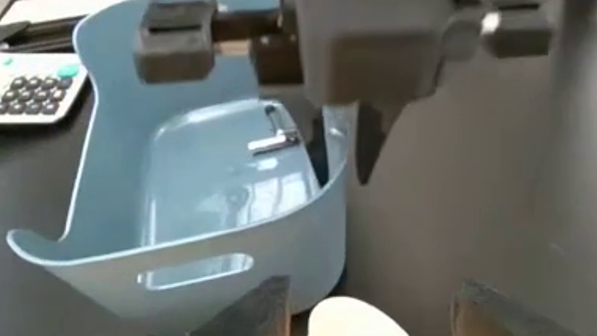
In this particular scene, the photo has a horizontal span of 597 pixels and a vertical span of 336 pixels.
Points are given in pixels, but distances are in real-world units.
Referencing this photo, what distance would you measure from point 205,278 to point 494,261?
19.3 centimetres

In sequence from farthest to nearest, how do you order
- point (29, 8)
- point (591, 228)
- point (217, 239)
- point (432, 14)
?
point (29, 8) > point (591, 228) > point (217, 239) > point (432, 14)

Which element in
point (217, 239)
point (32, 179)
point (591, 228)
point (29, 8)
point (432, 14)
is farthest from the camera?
point (29, 8)

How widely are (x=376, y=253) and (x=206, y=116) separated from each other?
23.4cm

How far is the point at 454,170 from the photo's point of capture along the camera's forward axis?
0.40 metres

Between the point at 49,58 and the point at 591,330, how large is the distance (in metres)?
0.61

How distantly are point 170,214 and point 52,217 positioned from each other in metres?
0.12

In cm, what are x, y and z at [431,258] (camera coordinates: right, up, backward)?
(9.2, -6.3, -34.5)

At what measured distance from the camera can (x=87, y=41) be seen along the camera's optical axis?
41.2cm

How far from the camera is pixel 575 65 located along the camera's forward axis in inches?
18.18

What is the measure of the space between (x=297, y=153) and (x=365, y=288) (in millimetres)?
148

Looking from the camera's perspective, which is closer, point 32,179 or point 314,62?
point 314,62

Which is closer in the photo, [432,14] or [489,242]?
[432,14]

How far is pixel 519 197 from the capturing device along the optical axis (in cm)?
36.8

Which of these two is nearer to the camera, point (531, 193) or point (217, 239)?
point (217, 239)

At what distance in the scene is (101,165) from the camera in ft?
1.27

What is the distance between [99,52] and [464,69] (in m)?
0.32

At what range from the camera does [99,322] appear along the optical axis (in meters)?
0.36

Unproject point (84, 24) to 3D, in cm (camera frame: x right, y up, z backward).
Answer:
(-16.3, 10.9, -40.8)

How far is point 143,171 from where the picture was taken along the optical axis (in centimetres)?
45.9

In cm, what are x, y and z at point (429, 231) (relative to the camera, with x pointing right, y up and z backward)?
(9.5, -4.6, -36.2)

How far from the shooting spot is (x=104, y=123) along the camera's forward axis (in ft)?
1.37

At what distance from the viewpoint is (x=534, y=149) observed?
0.40 metres
